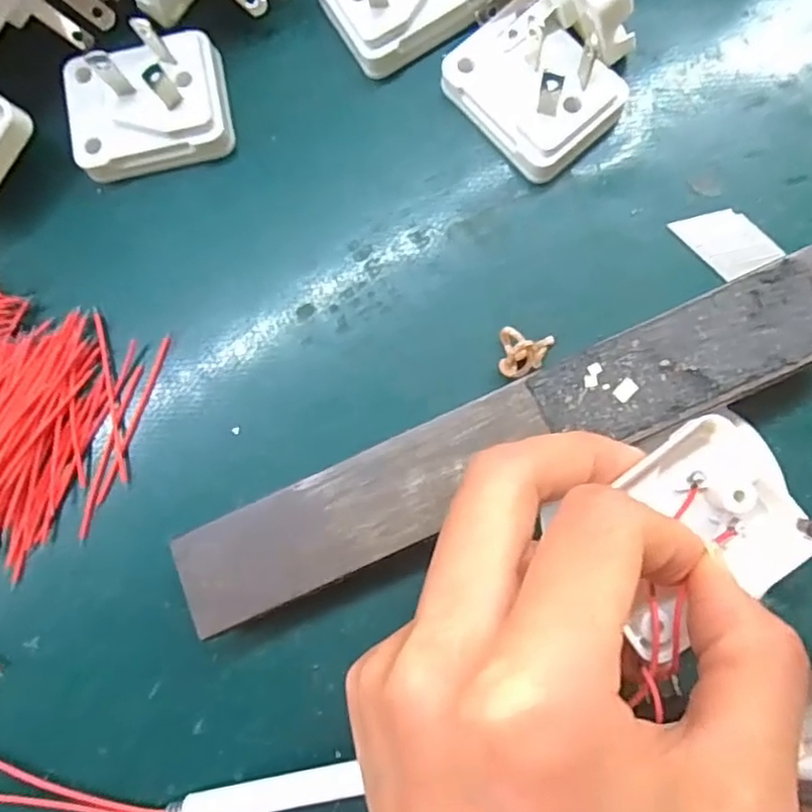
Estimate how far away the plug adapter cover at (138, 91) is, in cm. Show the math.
Opposite edges: (64, 99), (228, 99)
Actual span ≈ 4.9 cm
Span in pixels = 228 - 64 = 164 px
Focal length ≈ 670 px
Distance = focal length * actual span / span in pixels = 670 * 4.9 / 164 = 20.0 cm
